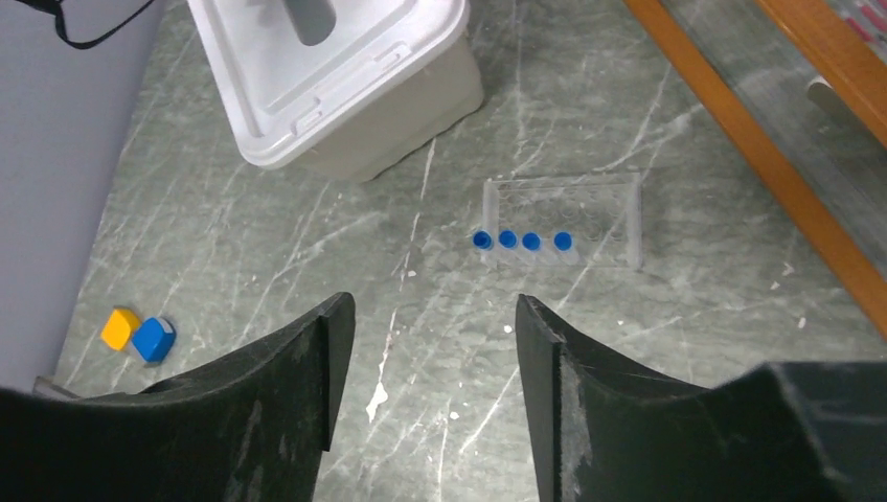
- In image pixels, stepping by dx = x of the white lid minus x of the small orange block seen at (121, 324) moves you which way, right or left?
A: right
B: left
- A
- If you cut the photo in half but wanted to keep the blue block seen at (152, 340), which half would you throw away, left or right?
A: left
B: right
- B
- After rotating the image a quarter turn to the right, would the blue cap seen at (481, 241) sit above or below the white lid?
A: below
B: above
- A
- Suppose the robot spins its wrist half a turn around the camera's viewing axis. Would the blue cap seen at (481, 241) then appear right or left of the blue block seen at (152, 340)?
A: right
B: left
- B
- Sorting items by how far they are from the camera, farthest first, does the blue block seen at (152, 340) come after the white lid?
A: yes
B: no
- B
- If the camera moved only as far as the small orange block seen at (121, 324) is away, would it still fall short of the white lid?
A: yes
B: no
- B
